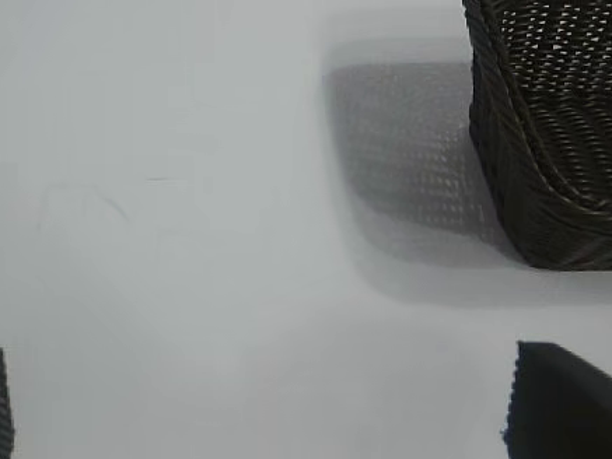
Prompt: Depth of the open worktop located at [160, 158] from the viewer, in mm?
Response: Roughly 471 millimetres from the viewpoint.

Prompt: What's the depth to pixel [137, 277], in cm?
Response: I'd say 41.2 centimetres.

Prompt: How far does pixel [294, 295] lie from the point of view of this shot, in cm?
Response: The depth is 41.6 centimetres.

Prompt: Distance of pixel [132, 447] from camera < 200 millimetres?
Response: no

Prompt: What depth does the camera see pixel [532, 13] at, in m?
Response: I'd say 0.482 metres.

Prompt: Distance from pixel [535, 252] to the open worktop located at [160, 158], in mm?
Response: Roughly 241 millimetres.

